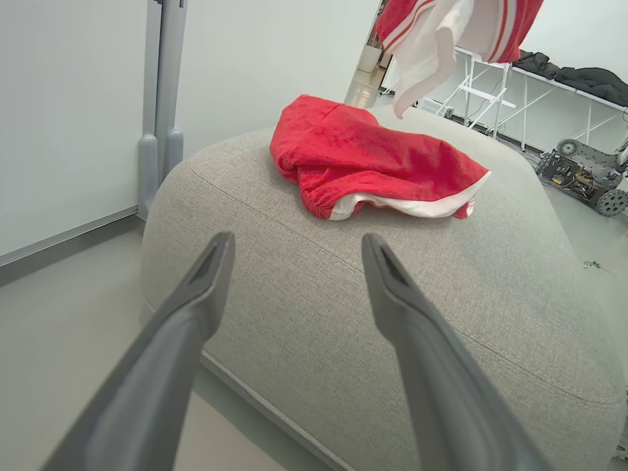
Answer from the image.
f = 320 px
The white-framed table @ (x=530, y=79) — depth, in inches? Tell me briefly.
Seen from the camera, the white-framed table @ (x=530, y=79) lies at a depth of 108.6 inches.
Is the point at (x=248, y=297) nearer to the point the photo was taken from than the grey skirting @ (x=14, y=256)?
yes
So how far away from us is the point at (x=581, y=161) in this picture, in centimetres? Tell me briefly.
The point at (x=581, y=161) has a depth from the camera of 226.3 centimetres.
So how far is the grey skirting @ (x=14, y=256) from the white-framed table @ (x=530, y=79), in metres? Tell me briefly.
The distance of the grey skirting @ (x=14, y=256) from the white-framed table @ (x=530, y=79) is about 3.554 metres.
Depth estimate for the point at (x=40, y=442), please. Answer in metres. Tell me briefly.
The point at (x=40, y=442) has a depth from the camera of 0.354 metres.
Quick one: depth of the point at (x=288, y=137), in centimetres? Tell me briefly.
The distance from the camera to the point at (x=288, y=137) is 33.5 centimetres.
